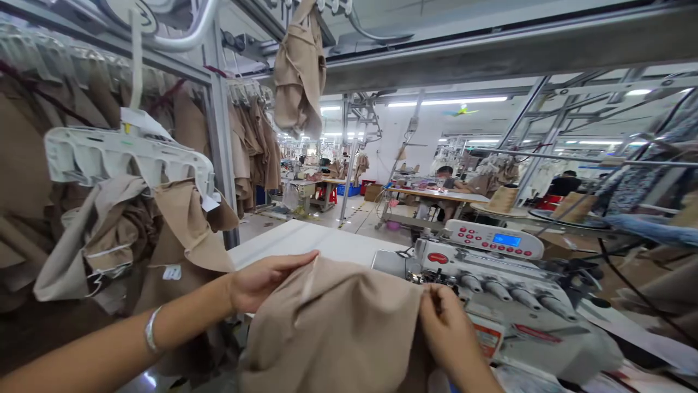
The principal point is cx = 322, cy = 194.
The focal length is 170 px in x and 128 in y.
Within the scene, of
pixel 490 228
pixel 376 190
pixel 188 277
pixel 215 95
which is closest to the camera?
pixel 188 277

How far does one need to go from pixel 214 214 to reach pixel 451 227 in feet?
1.731

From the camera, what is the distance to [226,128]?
64.7 centimetres

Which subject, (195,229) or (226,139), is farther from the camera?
(226,139)

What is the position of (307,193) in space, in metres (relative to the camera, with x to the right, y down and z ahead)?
(-0.206, -0.019, 2.340)

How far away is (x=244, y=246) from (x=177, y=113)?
679 mm

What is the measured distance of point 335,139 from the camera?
5.935 metres

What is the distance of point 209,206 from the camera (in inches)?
12.61

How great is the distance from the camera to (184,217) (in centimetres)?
29.6

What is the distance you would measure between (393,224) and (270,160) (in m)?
2.421

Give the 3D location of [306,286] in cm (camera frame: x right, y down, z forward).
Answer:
(-1.5, 11.4, 15.9)

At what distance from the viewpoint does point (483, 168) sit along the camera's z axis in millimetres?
2202

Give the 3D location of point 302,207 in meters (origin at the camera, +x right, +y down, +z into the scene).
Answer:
(-0.315, 0.281, 2.646)

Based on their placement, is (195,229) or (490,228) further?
(490,228)

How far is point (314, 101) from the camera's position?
1.985 feet

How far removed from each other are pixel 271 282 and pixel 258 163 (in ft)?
3.098

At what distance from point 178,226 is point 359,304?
12.20 inches

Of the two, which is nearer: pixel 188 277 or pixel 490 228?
pixel 188 277

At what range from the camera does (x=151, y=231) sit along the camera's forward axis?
0.357m

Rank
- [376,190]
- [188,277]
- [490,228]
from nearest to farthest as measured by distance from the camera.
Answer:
[188,277] → [490,228] → [376,190]

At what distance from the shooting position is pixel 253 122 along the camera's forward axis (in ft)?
2.927

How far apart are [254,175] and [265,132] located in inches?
12.66

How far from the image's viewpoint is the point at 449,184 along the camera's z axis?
91.25 inches
